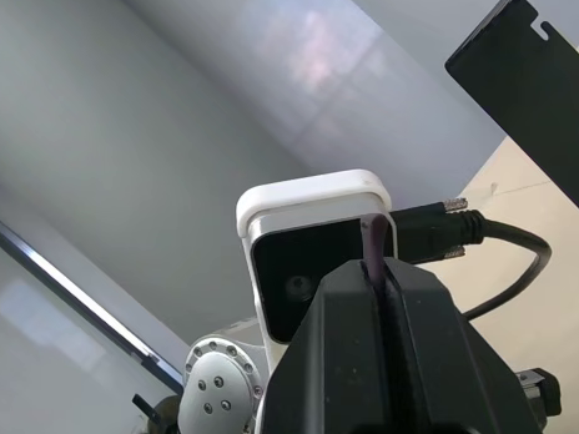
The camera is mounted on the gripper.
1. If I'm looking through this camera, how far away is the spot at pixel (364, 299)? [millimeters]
74mm
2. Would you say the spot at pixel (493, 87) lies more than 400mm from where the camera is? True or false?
false
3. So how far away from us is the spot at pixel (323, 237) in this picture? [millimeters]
140mm
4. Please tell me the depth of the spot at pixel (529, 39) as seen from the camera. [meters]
0.189m
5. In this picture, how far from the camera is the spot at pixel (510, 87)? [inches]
7.6in
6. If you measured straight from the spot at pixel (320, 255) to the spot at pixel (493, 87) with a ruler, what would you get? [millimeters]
110mm
